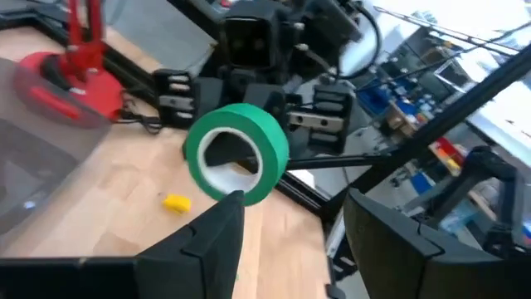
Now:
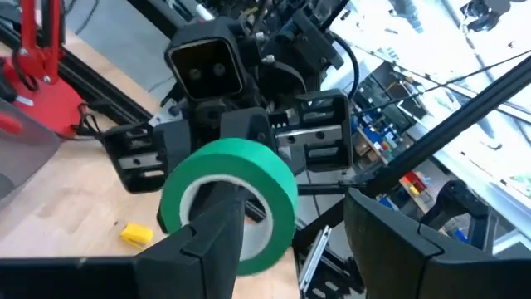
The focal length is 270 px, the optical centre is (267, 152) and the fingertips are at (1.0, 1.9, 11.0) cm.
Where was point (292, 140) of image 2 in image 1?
[300, 120]
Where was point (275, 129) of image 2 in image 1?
[288, 107]
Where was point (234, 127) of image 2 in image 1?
[255, 97]
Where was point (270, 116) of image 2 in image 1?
[287, 95]
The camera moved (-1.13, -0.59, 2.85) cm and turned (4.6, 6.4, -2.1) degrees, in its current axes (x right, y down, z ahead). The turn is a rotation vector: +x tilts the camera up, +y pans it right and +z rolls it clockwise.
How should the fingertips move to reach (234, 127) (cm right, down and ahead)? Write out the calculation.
Match in image 1: (255, 97)
Lens distortion: small
With the camera's turn undone = (255, 97) rotated by (-4.6, -6.4, 2.1) degrees = (226, 118)
Parallax in y = 118 - 127 = -9 px, too small to triangulate
Depth ≈ 16.1 cm
Right of the camera = (x - centre x) * depth / focal length = (234 - 267) * 16.1 / 270 = -2.0 cm
Down from the camera = (y - centre y) * depth / focal length = (127 - 152) * 16.1 / 270 = -1.5 cm
From the fingertips = (right, down, depth) - fingertips = (-2.0, -1.5, 16.1) - (1.0, 1.9, 11.0) = (-3.0, -3.4, 5.1) cm
Between the fingers? no
